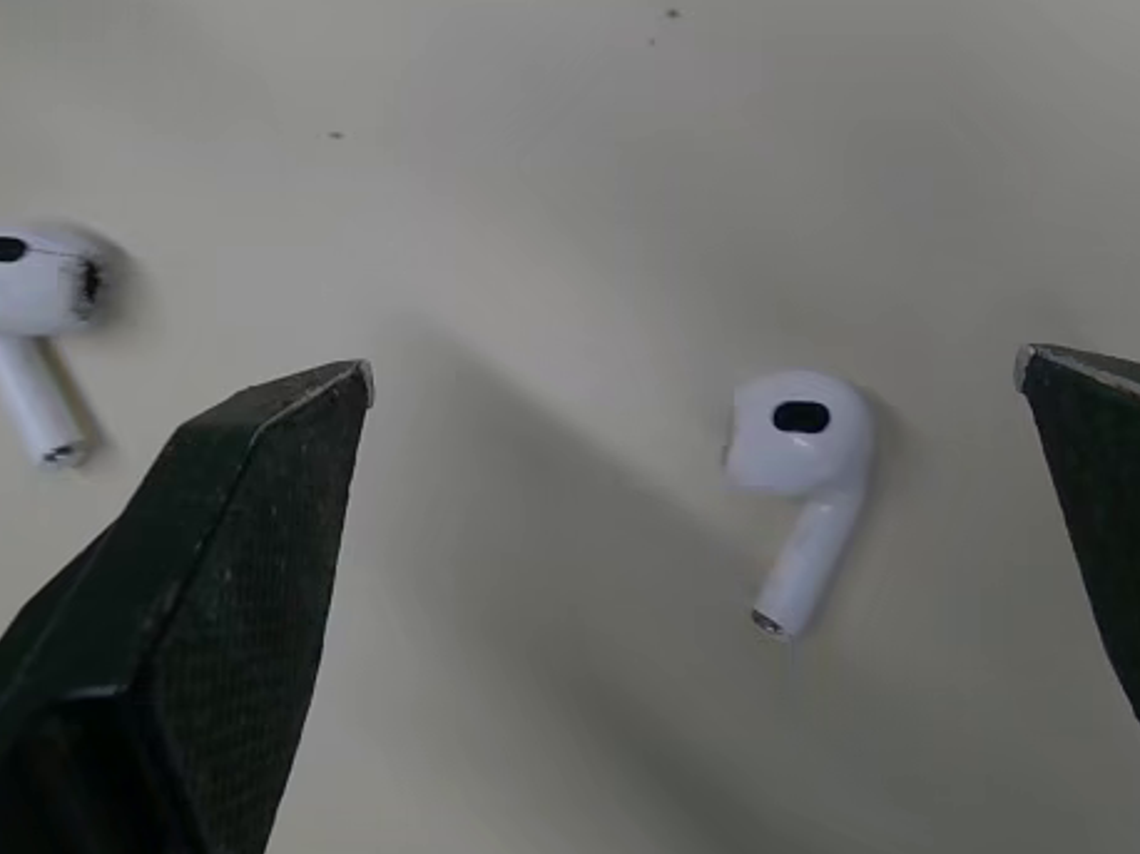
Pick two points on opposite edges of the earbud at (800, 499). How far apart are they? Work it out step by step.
Actual span ≈ 3.1 cm
Endpoints: (800, 372), (800, 633)
Span in pixels = 633 − 372 = 261 px
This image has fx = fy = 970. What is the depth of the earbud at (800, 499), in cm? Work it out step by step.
Depth = focal length × actual span ÷ span in pixels = 970 × 3.1 ÷ 261 = 11.5 cm
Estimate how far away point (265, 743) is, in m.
0.072
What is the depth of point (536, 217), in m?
0.128
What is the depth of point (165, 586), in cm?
6.1
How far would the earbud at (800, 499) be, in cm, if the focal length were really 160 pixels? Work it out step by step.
Depth = focal length × actual span ÷ span in pixels = 160 × 3.1 ÷ 261 = 1.9 cm
